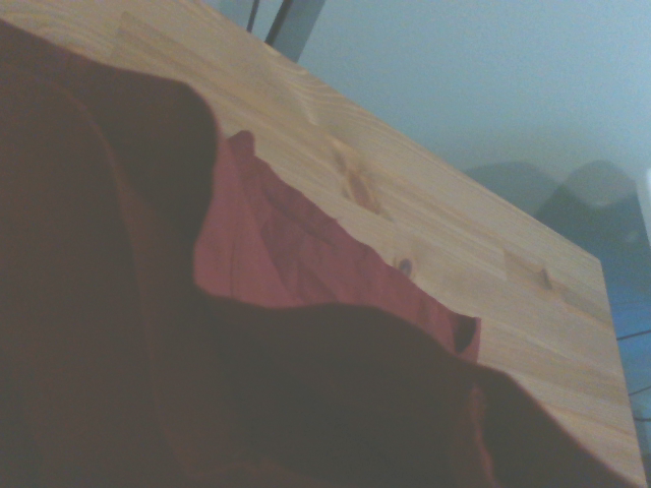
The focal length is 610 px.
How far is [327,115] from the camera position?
1.409 feet

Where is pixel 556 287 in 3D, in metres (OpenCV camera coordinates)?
(0.220, 0.034, 0.582)

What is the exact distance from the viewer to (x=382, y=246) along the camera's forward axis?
0.42 meters

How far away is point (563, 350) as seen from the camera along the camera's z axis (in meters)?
0.55

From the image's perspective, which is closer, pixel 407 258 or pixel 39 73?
pixel 39 73

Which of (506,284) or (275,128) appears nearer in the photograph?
(275,128)

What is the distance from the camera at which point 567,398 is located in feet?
1.70

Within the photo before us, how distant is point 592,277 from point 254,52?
1.435ft

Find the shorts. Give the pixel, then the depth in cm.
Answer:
(276, 255), 34.0 cm

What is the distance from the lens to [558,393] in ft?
1.68

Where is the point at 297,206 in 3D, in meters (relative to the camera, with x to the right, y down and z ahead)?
(-0.015, -0.027, 0.369)

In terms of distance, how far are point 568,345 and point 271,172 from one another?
34.0 cm

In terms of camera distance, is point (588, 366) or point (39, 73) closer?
point (39, 73)

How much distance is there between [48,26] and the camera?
300 millimetres

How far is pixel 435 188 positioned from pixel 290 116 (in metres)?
0.15

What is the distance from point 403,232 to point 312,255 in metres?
0.10

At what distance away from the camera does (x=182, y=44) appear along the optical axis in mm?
358

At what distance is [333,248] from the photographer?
0.38 meters
